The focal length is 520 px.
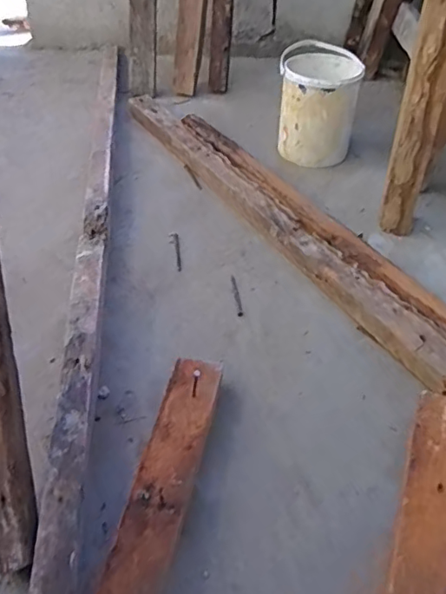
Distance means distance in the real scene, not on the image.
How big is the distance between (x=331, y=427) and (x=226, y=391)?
0.149m

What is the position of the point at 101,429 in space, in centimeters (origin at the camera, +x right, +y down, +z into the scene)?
(-15.7, 17.0, 68.7)

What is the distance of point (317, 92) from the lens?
3.489 feet

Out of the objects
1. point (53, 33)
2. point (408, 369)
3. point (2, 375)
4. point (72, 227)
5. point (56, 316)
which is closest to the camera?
point (2, 375)

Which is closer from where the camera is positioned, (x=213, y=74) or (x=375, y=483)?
(x=375, y=483)

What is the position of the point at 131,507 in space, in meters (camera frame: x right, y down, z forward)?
(-0.097, 0.221, 0.565)

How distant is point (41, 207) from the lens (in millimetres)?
1059

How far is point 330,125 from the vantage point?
109.6cm

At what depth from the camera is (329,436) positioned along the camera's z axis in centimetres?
67.7

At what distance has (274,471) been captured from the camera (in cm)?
64.8

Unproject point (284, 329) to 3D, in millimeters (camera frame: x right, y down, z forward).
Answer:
(96, 48, 806)

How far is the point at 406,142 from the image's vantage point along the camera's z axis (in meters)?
0.867

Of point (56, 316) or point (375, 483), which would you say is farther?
point (56, 316)

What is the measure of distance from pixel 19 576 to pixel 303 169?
949 mm

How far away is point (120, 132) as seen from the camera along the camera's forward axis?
124.6 centimetres

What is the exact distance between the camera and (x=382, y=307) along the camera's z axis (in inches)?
30.60

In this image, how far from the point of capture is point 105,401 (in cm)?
71.8

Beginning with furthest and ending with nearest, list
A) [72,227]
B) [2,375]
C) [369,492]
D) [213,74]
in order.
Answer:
[213,74] → [72,227] → [369,492] → [2,375]

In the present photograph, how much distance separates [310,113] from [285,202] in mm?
254

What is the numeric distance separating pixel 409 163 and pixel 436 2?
258 millimetres

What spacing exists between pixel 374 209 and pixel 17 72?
123.3cm

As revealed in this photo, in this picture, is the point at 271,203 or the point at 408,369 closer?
the point at 408,369

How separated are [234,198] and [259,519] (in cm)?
60.6
